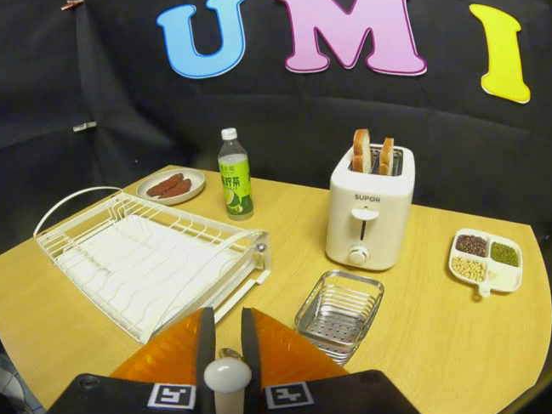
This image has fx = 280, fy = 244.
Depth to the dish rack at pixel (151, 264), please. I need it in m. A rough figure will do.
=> I'd estimate 0.44 meters.
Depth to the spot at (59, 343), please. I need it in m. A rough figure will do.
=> I'd estimate 0.27 meters.
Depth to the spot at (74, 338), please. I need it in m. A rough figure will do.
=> I'd estimate 0.28 meters.
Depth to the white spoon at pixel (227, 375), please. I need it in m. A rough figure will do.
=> I'd estimate 0.08 meters.
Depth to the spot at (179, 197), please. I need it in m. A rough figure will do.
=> I'd estimate 0.64 meters.
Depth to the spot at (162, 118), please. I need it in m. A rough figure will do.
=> I'd estimate 0.84 meters.
